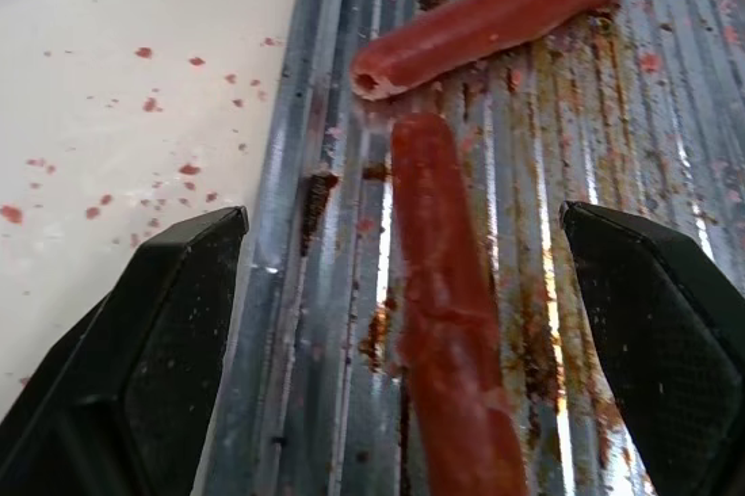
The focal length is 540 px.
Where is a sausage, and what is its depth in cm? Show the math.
Pixel: (447, 320)
Edge pixels: (404, 319), (495, 304)
Size in pixels = sqrt((495 - 404)^2 + (319 - 304)^2) = 92 px
True size ≈ 1.8 cm
Depth = focal length * true size / size in pixels = 540 * 1.8 / 92 = 10.6 cm
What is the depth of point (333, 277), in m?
0.120
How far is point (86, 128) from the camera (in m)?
0.140
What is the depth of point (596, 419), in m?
0.108
